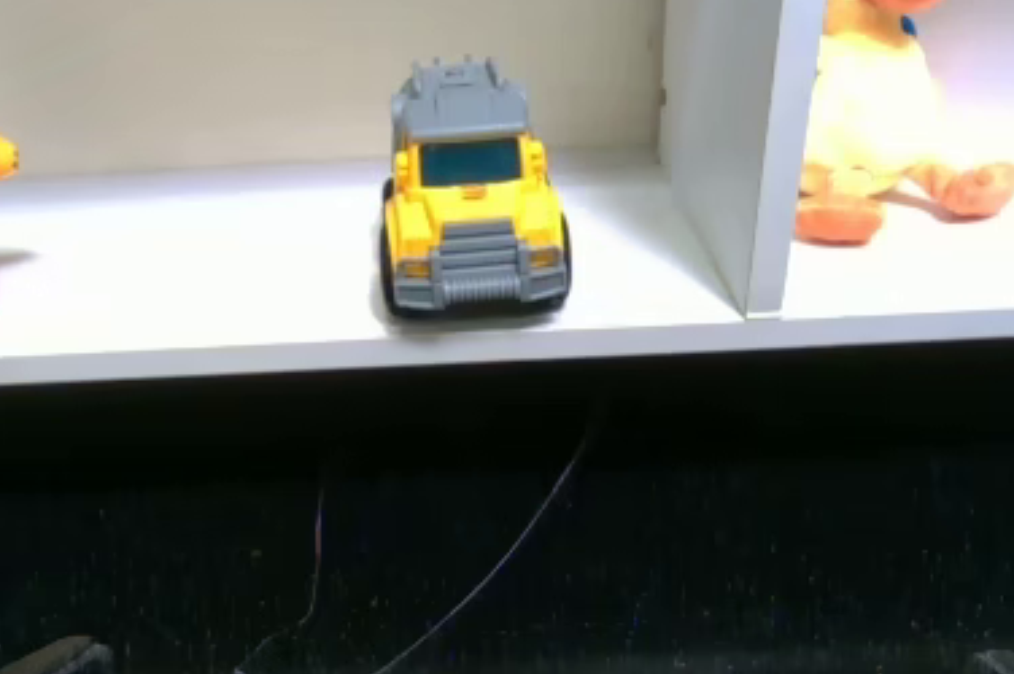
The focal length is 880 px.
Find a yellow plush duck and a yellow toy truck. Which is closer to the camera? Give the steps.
Yellow plush duck: at (872, 141), depth ≈ 34.3 cm
Yellow toy truck: at (478, 230), depth ≈ 27.1 cm
Compare the depths: 27.1 < 34.3
Answer: yellow toy truck
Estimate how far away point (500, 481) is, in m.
0.38
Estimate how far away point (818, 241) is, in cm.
33.9
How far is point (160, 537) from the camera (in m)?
0.36
